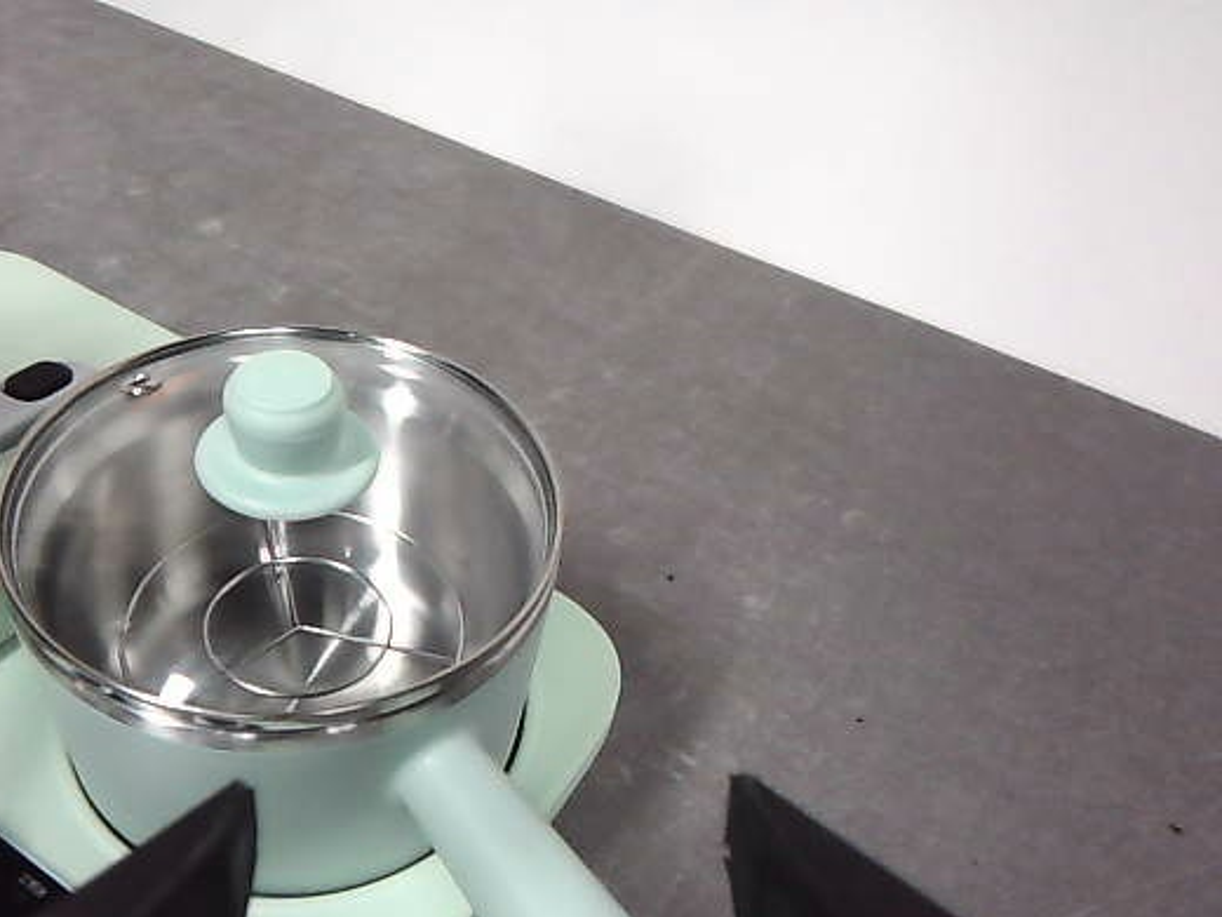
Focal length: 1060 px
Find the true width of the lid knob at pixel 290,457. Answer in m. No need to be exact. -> 0.04 metres
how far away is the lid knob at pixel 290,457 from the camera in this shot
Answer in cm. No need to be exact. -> Its depth is about 27 centimetres.
